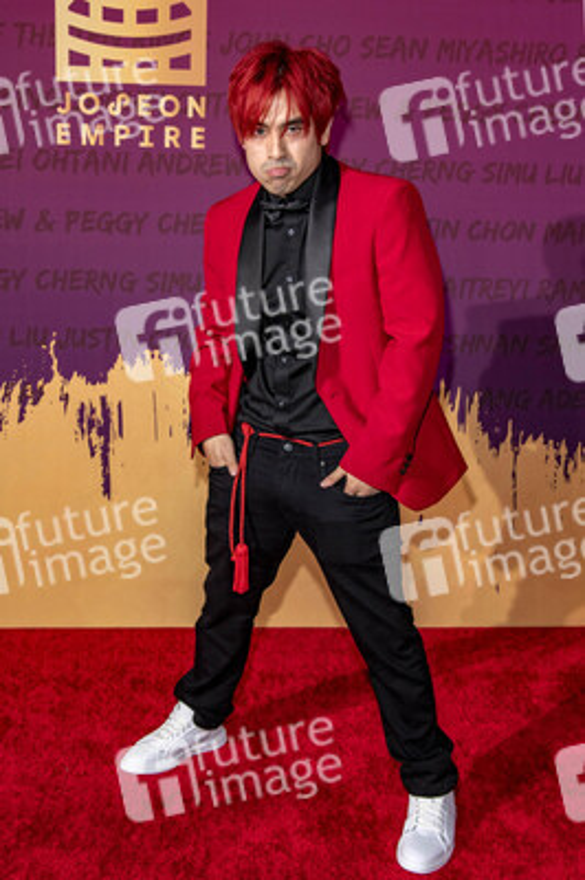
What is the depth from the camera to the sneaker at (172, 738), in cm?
241.9
